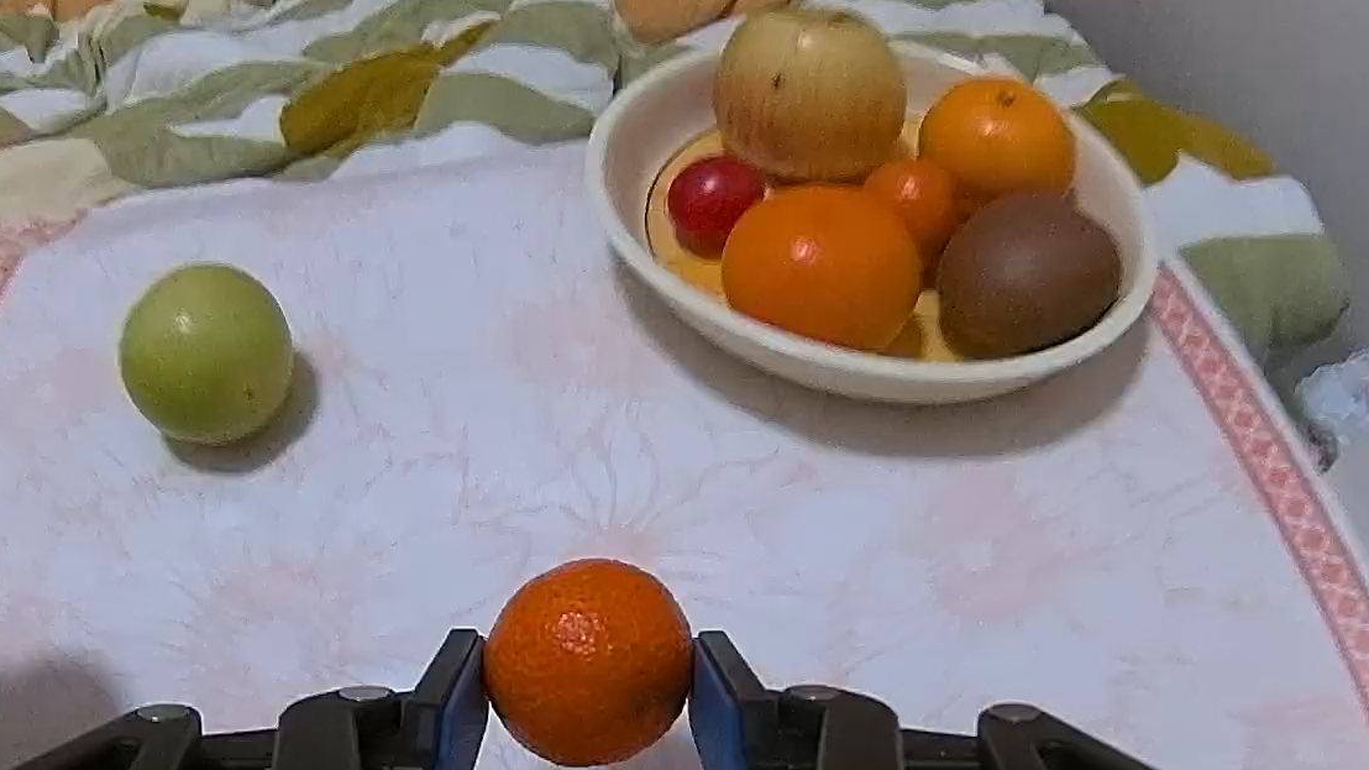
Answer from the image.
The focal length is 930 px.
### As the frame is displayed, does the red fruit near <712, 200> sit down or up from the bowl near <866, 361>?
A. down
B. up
B

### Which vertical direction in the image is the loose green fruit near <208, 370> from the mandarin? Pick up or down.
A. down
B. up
B

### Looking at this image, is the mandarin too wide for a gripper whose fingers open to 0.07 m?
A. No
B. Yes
A

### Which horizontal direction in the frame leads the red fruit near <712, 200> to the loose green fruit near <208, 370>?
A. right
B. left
B

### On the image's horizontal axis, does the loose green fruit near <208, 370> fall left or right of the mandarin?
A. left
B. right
A

